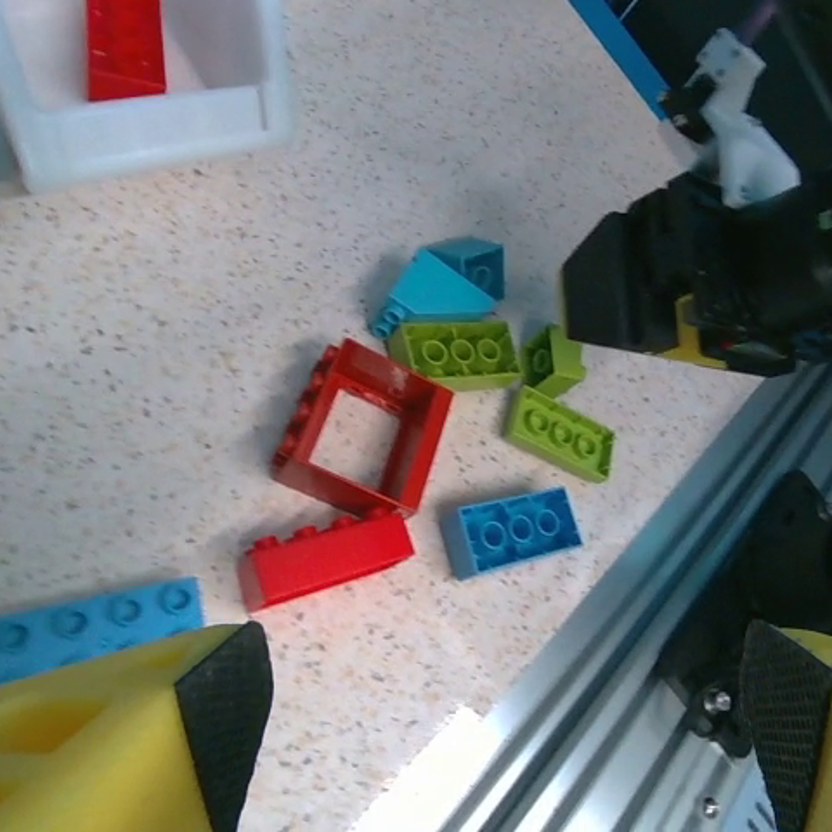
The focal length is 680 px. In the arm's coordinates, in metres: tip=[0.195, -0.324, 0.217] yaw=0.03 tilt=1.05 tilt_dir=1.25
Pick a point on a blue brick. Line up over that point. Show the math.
Blue brick: pixel (40, 640)
Where the gripper would land: (222, 720)
Gap right in the picture ≈ -0.064 m
Gap up in the picture ≈ 0.020 m
Picture right, in the arm's axes = (cos(yaw), sin(yaw)) = (cos(0.03), sin(0.03)) = (1.000, 0.030)
Picture up, in the arm's axes = (-sin(yaw), cos(yaw)) = (-0.030, 1.000)
Move = gap right × picture right + gap up × picture up = -0.064 × (1.000, 0.030) + 0.020 × (-0.030, 1.000) = (-0.065, 0.018) m
Goal = tip + move = (0.195, -0.324) + (-0.065, 0.018) = (0.130, -0.306) m
Length of the move = √((-0.065)² + 0.018²) = 0.067 m
Lined up before moving (within 0.02 m)? 0.067 ≥ 0.02, so no
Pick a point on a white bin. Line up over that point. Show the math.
White bin: pixel (226, 103)
Where the gripper would land: (222, 720)
Gap right in the picture ≈ -0.057 m
Gap up in the picture ≈ 0.249 m
Picture right, in the arm's axes = (cos(yaw), sin(yaw)) = (cos(0.03), sin(0.03)) = (1.000, 0.030)
Picture up, in the arm's axes = (-sin(yaw), cos(yaw)) = (-0.030, 1.000)
Move = gap right × picture right + gap up × picture up = -0.057 × (1.000, 0.030) + 0.249 × (-0.030, 1.000) = (-0.064, 0.247) m
Goal = tip + move = (0.195, -0.324) + (-0.064, 0.247) = (0.131, -0.077) m
Length of the move = √((-0.064)² + 0.247²) = 0.255 m
Lined up before moving (within 0.02 m)? 0.255 ≥ 0.02, so no
